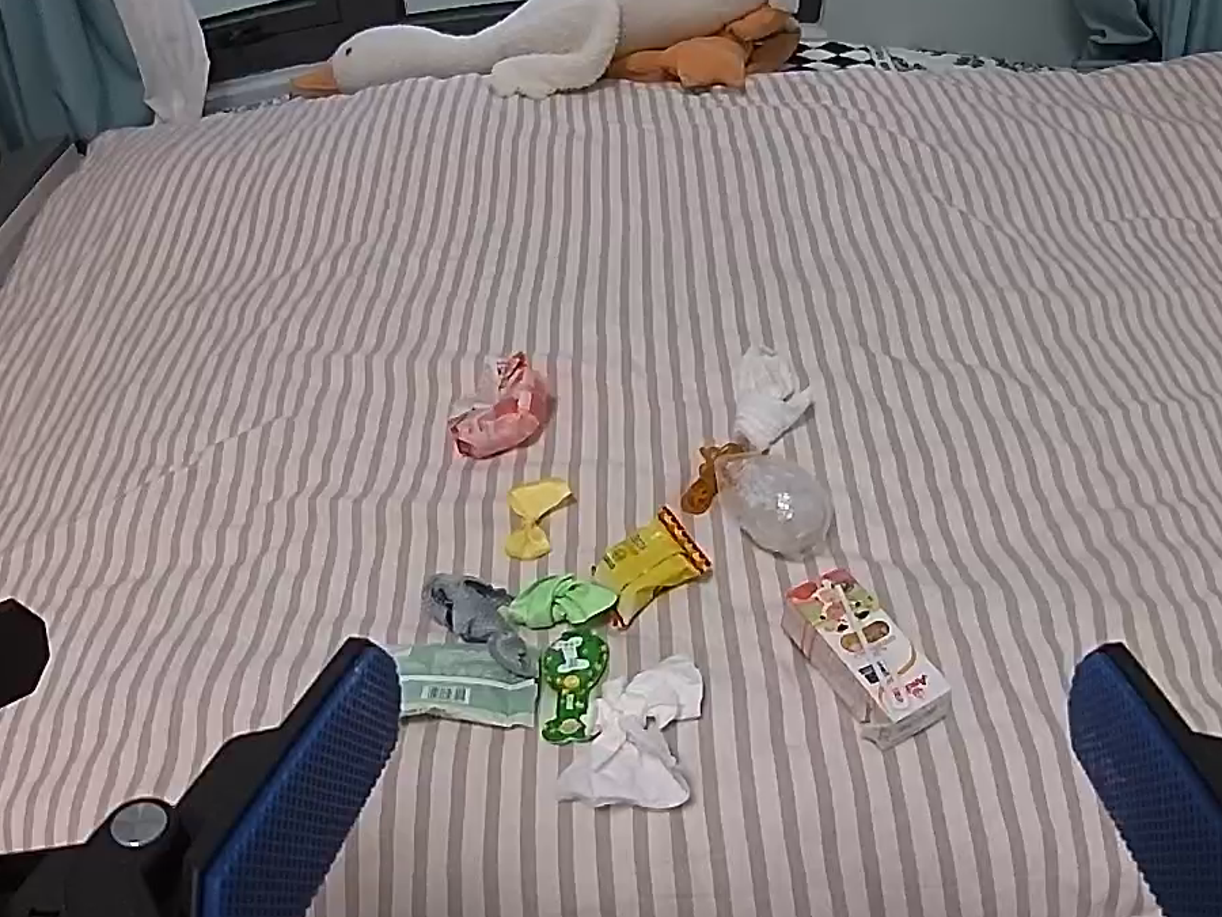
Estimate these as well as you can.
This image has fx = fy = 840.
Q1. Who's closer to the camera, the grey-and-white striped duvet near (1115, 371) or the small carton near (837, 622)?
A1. The small carton sits closer.

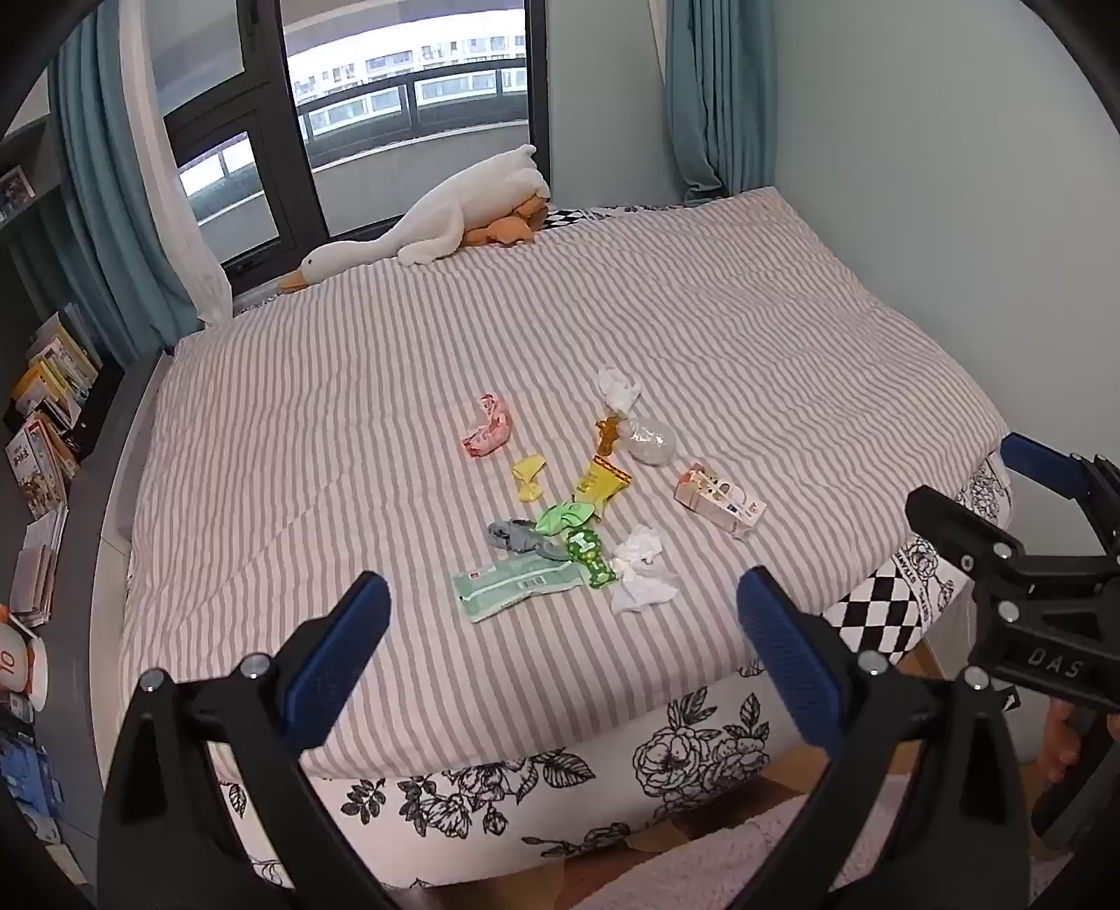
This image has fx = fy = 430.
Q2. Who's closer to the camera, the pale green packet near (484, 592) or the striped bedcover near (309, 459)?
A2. The pale green packet sits closer.

